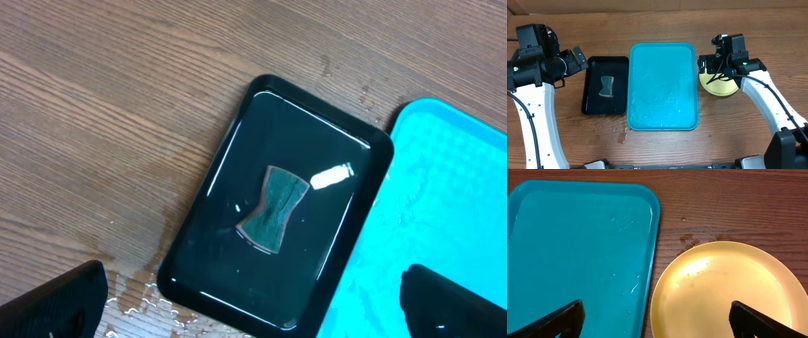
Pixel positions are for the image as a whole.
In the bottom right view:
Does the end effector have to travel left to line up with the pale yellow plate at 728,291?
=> No
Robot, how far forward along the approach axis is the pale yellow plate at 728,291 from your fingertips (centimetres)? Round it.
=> That'd be 10 centimetres.
